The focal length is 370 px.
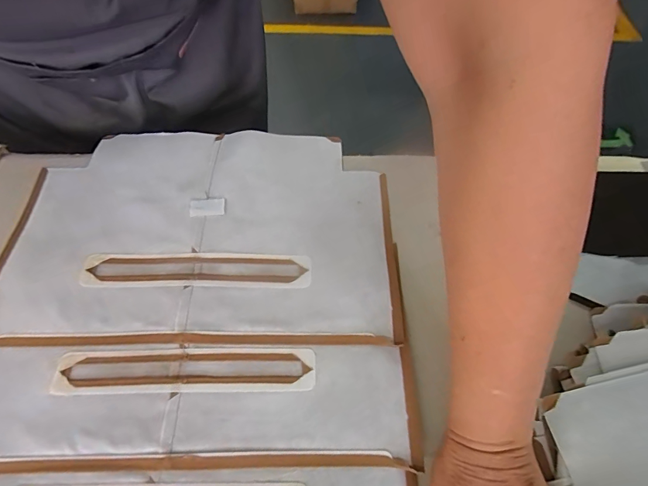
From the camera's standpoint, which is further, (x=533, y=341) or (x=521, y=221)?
(x=533, y=341)

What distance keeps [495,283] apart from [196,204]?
0.282 m

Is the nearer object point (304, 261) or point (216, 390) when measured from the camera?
point (216, 390)

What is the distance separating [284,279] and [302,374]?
0.083 metres

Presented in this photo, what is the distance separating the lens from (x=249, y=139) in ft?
1.350

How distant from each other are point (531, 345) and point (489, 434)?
2.80 inches

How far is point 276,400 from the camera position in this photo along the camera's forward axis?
282mm

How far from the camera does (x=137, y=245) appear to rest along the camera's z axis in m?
0.340

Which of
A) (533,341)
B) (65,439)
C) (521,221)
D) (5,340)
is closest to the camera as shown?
(521,221)

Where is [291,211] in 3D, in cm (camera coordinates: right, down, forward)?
(-3.2, -3.1, 36.6)

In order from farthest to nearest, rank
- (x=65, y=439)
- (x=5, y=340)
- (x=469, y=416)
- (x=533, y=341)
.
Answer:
(x=5, y=340) → (x=65, y=439) → (x=469, y=416) → (x=533, y=341)

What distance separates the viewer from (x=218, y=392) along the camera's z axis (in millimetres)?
282

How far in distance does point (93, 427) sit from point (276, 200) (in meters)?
0.237

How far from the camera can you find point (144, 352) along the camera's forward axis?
0.971 feet

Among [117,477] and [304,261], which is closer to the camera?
[117,477]

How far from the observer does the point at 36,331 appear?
300mm

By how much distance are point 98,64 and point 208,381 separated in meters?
0.332

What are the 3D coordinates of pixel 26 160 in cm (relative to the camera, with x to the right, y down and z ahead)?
(-30.8, -8.5, 38.3)

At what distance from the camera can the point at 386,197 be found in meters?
0.382

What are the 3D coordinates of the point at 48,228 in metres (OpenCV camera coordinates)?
(-0.258, -0.014, 0.347)

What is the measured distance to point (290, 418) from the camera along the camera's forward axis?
0.275m

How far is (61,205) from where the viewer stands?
0.362 metres

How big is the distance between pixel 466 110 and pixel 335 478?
24.9 centimetres
